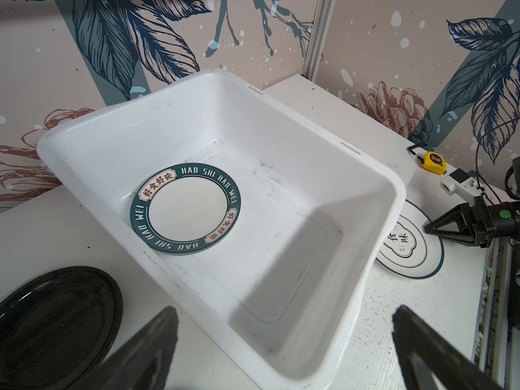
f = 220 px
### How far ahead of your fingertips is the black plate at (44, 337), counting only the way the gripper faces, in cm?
10.9cm

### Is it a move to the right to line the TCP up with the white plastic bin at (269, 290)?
no

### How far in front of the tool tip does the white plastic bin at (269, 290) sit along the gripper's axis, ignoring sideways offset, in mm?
187mm

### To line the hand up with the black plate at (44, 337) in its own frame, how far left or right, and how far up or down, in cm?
29.8cm to the left, 18.9cm down

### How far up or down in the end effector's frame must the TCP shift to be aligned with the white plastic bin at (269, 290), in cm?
20.4cm down

